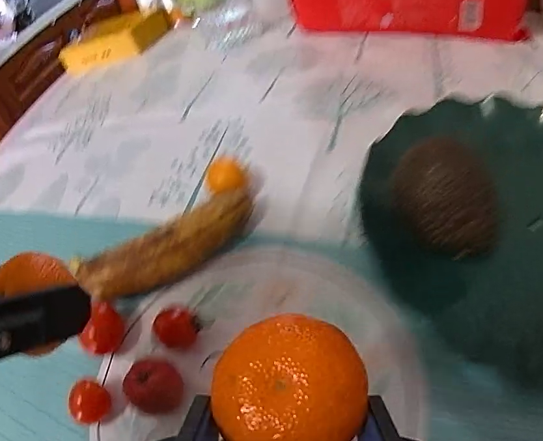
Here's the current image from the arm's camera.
Is the point at (4, 216) in excess of 80 cm from the lens? -> no
How far away from the viewer does the point at (239, 15) sit in centimeters? -> 48.7
Find the distance between the point at (34, 181) and the camera. Use centimeters. -> 41.8
From where the camera stands, is the point at (116, 96) or the point at (279, 330) closer? -> point at (279, 330)
